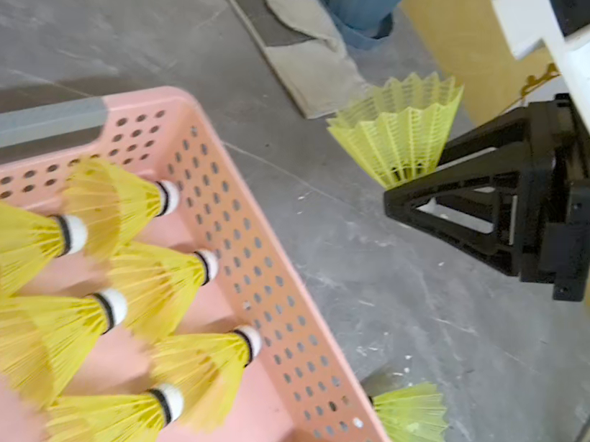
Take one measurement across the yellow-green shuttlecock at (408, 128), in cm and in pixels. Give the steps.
Actual size: about 5.0 cm
Edge pixels: (380, 87), (436, 167)
Size in the image = sqrt((436 - 380)^2 + (167 - 87)^2) = 98 px
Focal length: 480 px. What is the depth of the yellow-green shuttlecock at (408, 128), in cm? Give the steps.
Distance from the camera = focal length * actual size / size in the image = 480 * 5.0 / 98 = 24.5 cm
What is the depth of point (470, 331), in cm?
52.7
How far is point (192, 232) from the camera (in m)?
0.388
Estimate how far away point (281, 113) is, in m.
0.504
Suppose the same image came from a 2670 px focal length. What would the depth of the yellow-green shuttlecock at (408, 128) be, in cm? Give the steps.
Distance from the camera = focal length * actual size / size in the image = 2670 * 5.0 / 98 = 136.2 cm
